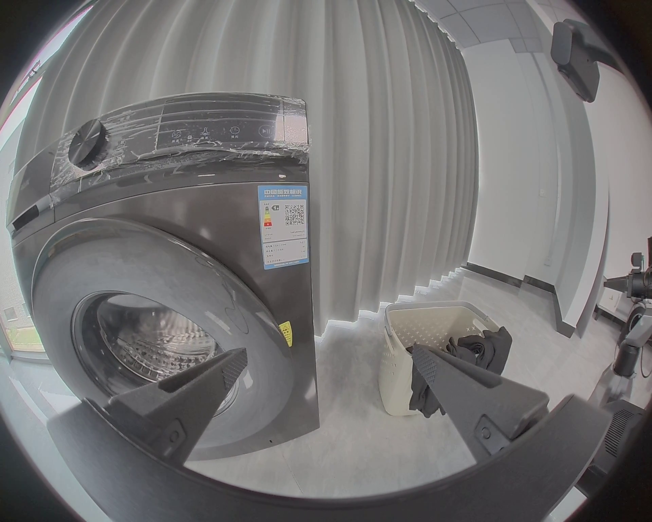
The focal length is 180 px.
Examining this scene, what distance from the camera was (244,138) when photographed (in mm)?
167

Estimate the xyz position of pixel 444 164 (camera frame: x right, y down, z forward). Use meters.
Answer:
(0.890, -0.719, 1.065)

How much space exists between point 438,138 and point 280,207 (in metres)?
1.463

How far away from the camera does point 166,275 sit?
15.3cm

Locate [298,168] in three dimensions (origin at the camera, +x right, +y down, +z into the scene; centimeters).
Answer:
(-3.5, -12.2, 21.5)

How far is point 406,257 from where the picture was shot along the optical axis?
1.186 m

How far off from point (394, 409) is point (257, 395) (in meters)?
0.511

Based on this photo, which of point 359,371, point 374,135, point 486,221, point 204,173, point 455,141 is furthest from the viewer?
point 486,221

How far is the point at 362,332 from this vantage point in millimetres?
955

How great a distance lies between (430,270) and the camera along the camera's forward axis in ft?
4.382

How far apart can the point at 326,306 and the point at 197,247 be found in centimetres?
82.2

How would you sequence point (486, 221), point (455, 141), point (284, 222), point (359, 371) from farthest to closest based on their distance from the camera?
point (486, 221), point (455, 141), point (359, 371), point (284, 222)

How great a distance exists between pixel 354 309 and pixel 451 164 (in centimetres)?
138.7

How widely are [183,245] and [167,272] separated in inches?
1.47

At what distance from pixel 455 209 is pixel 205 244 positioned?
5.953 ft

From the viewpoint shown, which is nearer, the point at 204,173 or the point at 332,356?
the point at 204,173

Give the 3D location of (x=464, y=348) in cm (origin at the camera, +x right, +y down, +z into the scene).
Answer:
(38.5, 24.5, 37.9)

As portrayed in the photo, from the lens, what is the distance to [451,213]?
4.199 feet

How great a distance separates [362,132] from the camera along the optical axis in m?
0.687

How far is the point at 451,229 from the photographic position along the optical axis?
139.9 cm

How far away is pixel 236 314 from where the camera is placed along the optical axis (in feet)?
0.648

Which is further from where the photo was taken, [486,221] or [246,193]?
[486,221]

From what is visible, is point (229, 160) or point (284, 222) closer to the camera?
point (229, 160)
